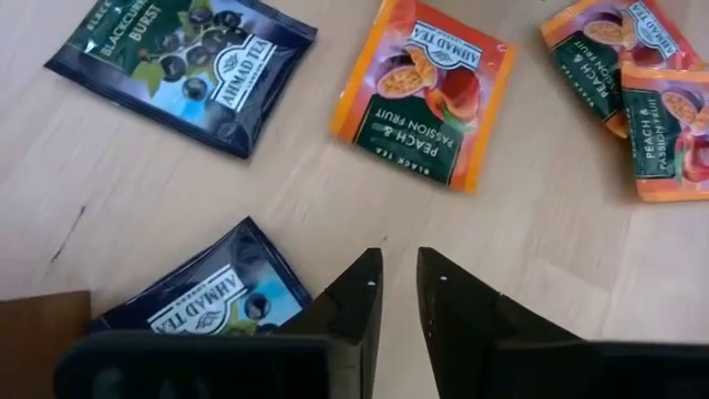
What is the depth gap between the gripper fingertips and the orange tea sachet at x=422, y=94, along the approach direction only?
62 millimetres
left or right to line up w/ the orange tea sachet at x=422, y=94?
right
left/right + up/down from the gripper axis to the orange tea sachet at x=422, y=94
17 millimetres to the right / 47 millimetres up
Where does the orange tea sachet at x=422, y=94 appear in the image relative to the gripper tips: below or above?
above
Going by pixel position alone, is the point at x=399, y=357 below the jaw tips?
yes
